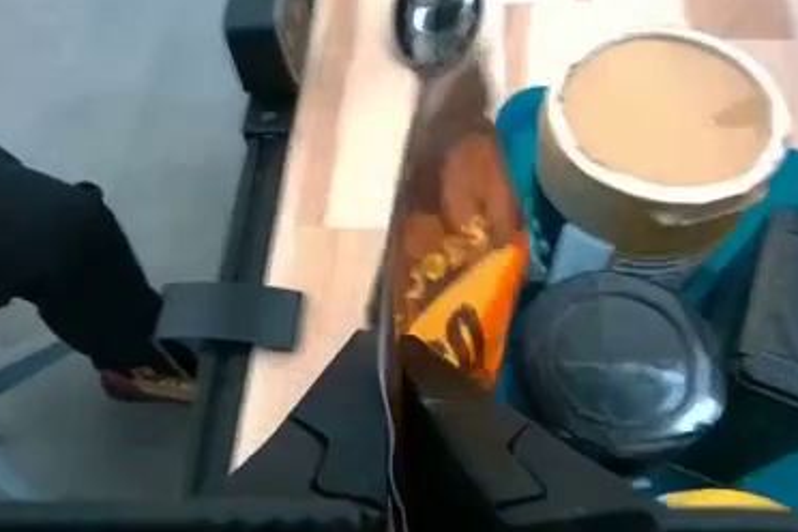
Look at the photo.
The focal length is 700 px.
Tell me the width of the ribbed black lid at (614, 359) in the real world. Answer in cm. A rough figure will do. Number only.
4
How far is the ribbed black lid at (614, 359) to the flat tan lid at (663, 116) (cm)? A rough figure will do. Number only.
7
